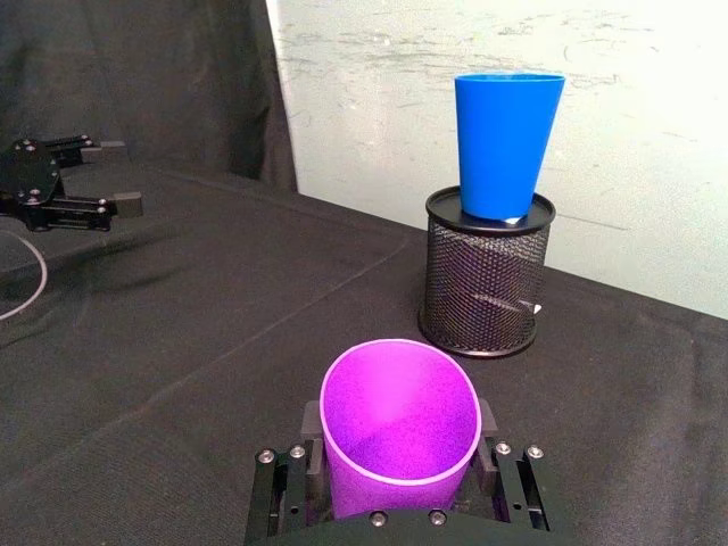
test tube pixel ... No test tube in this image.
est. distance the point at 54,82 to the blue cup @ 506,143 ... 759 mm.
